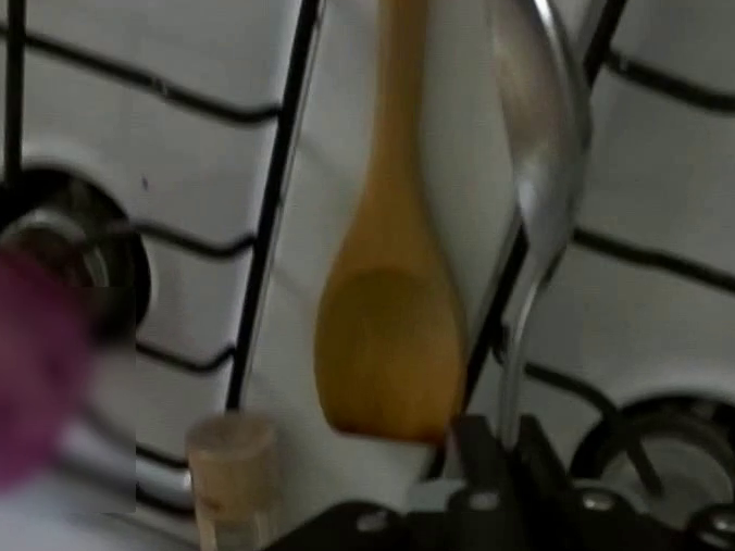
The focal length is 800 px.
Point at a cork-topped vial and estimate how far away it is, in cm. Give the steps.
Location: (235, 479)
Opposite edges: (193, 497), (280, 485)
Apparent size = √((280 − 193)² + (497 − 485)²) = 88 px
Actual size ≈ 4.3 cm
Depth = focal length × actual size ÷ apparent size = 800 × 4.3 ÷ 88 = 39.1 cm
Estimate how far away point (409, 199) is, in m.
0.32
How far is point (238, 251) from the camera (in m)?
0.39
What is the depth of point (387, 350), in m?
0.36
